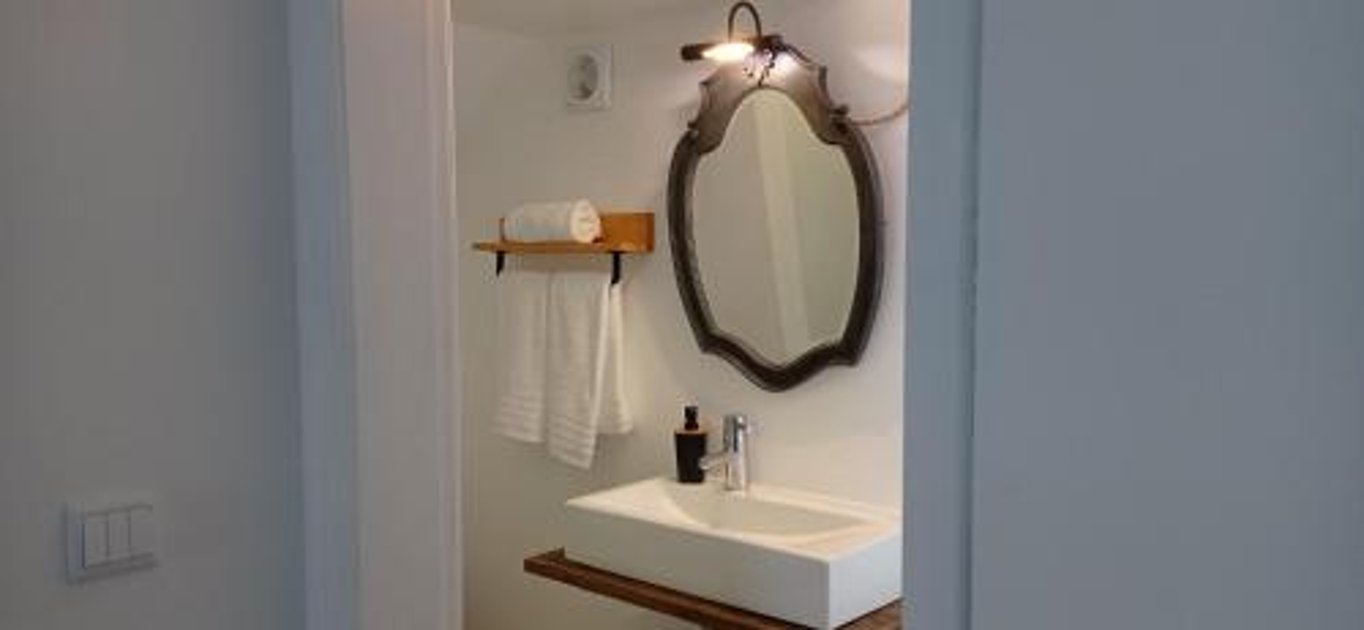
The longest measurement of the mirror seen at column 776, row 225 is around 1.7 feet.
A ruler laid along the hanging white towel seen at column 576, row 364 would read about 1.1 feet.
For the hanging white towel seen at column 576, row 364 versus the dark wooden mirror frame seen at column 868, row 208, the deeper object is the hanging white towel.
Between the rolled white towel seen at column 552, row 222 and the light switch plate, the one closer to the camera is the light switch plate.
